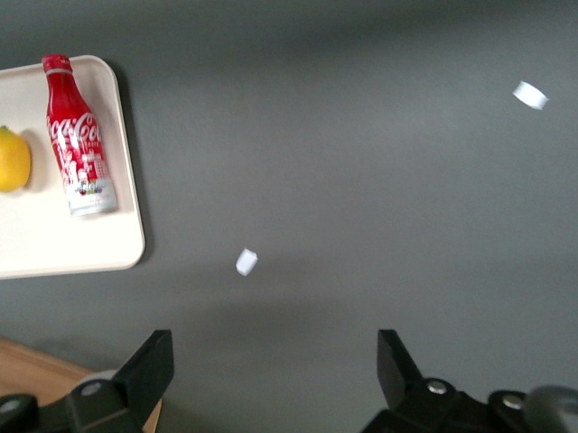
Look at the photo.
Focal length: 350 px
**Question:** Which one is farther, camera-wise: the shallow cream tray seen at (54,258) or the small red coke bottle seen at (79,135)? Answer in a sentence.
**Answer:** Of the shallow cream tray seen at (54,258) and the small red coke bottle seen at (79,135), the one farther from the camera is the shallow cream tray.

